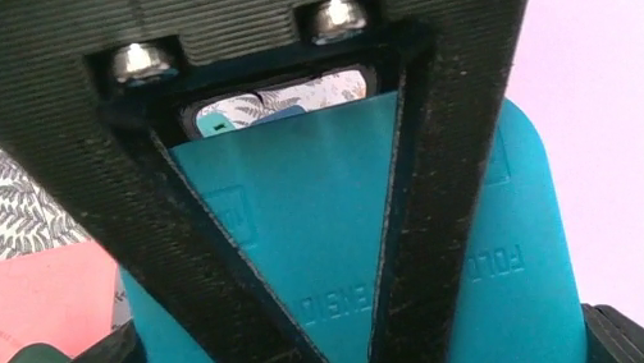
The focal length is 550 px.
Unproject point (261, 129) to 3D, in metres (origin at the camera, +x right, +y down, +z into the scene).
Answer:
(-0.008, -0.007, 0.078)

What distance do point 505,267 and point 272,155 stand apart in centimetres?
3.7

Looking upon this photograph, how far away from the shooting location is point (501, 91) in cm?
6.2

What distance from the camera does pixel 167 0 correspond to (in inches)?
2.07

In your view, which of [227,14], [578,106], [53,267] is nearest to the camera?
[227,14]

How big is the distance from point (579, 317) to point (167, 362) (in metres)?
0.06

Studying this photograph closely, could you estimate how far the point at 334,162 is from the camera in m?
0.08

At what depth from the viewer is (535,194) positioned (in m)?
0.08

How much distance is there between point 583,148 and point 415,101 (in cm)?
59.7

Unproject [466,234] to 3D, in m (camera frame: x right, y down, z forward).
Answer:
(0.019, 0.007, 0.070)

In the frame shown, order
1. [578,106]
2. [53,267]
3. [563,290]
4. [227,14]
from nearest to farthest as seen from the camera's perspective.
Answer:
[227,14]
[563,290]
[53,267]
[578,106]

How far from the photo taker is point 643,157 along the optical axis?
53.4 cm

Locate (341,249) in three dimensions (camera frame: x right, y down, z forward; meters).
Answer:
(0.003, 0.010, 0.079)

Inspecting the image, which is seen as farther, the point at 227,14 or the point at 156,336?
the point at 156,336

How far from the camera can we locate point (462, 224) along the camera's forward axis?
69 mm

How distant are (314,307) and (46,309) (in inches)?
10.05

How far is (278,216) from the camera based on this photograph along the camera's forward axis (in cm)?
7.9

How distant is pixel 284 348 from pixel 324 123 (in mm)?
30

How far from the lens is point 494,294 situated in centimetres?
7.8

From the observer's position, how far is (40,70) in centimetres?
5.4

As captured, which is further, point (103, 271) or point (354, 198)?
point (103, 271)

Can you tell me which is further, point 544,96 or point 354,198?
point 544,96

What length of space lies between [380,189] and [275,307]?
0.070 ft
